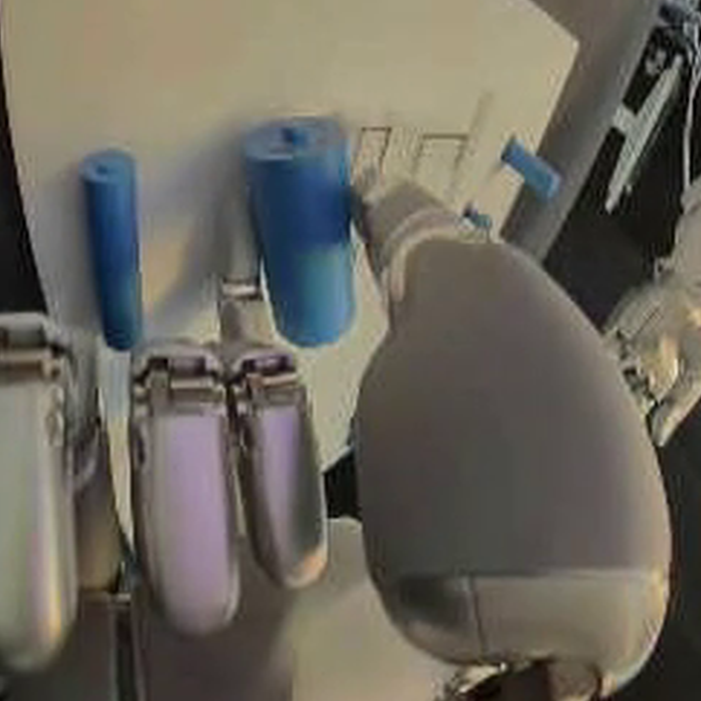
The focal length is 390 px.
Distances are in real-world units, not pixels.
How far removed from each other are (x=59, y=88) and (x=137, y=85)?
0.070 ft

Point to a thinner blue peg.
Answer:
[111,244]

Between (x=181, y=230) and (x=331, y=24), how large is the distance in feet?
0.253

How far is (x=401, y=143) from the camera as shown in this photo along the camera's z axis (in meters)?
0.165

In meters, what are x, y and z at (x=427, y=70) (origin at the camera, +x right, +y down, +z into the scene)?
(0.037, -0.103, 0.160)

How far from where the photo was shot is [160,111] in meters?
0.093

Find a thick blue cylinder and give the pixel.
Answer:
(302, 227)

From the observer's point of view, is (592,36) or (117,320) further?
(592,36)

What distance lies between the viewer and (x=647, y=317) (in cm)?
32.5

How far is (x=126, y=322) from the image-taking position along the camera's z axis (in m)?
0.101

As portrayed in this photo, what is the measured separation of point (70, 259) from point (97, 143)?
0.030 metres

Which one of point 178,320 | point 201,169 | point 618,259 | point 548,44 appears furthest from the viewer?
point 618,259

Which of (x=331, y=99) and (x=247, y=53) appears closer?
(x=247, y=53)

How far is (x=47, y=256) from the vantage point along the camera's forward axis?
9.1 centimetres

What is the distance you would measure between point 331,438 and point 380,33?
0.926 feet

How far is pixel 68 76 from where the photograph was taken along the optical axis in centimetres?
6.9

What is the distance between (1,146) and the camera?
0.067m

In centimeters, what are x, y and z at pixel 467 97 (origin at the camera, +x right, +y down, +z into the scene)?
(6.8, -11.3, 19.5)

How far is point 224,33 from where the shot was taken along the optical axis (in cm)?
9.2
